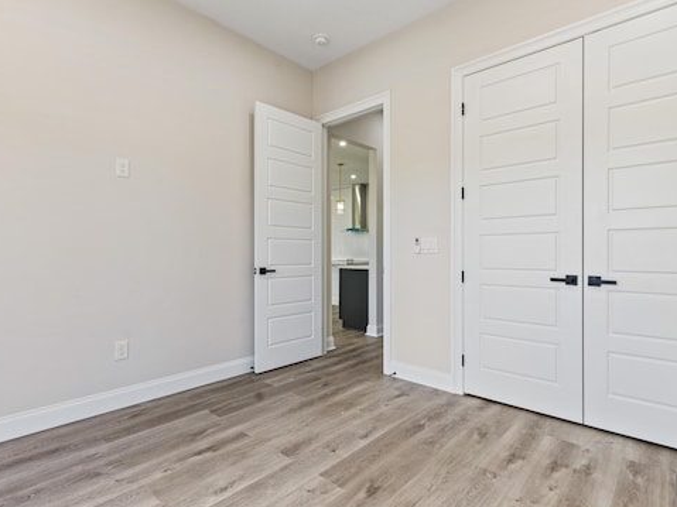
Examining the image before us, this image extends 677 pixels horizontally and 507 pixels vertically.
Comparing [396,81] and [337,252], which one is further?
[337,252]

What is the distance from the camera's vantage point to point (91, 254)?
8.34ft

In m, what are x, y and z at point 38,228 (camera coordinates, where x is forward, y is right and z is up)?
(2.33, -1.83, 0.15)

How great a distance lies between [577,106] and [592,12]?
569 mm

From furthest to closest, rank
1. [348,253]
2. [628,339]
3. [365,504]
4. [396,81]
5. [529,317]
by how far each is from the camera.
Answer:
[348,253] > [396,81] > [529,317] > [628,339] > [365,504]

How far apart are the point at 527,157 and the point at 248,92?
96.7 inches

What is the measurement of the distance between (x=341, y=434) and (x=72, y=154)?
2.45 m

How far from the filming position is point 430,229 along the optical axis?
121 inches

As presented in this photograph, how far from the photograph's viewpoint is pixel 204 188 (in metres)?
3.16

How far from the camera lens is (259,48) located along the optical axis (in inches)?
141

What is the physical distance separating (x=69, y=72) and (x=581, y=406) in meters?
3.89

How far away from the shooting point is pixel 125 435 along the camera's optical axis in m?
2.26

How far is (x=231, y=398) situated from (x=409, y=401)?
1320 millimetres

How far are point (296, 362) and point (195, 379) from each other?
37.9 inches

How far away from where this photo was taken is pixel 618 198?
2.20 m

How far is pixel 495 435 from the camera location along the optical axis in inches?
87.7

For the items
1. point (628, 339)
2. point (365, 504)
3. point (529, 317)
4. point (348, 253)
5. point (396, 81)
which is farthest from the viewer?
point (348, 253)

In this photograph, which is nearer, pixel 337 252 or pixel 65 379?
pixel 65 379

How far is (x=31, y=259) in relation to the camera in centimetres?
231

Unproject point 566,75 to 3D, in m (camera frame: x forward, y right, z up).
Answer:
(2.40, 1.46, 1.14)

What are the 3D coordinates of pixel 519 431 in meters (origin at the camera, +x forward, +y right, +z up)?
(2.28, 1.10, -1.09)

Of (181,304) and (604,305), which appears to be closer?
(604,305)

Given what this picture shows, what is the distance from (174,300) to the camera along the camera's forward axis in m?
2.97
